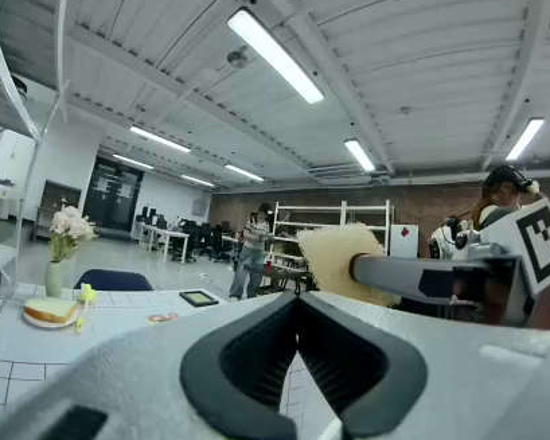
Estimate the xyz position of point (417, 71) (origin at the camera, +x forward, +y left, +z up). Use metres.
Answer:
(1.525, -1.526, 1.575)

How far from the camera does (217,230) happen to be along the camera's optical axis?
4803mm

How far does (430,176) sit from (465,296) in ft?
15.910

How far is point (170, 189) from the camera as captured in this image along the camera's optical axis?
495.9cm

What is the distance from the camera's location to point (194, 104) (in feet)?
8.411

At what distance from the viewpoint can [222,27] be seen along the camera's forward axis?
4.761 ft

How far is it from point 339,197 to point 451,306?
4847 mm

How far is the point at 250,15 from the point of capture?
1031 mm

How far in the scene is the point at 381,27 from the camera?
116.6 cm

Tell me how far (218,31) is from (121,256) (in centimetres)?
439.5

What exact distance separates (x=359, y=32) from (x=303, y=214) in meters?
4.018

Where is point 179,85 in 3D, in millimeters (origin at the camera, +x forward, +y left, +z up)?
(2338, 1370, 1810)

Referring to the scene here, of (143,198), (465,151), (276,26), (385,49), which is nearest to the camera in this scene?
(276,26)

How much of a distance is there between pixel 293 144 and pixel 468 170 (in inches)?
153.52

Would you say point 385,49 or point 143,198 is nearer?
point 385,49

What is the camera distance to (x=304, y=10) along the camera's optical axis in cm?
105.1

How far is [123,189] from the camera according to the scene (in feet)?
15.364

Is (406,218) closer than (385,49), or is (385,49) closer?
(385,49)

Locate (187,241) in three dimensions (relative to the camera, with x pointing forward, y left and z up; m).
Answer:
(4.640, 2.036, -0.525)

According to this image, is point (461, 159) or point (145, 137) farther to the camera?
point (145, 137)

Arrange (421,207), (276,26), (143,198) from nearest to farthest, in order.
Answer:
(276,26) < (421,207) < (143,198)

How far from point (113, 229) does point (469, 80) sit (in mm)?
7356

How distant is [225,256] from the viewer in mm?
5098
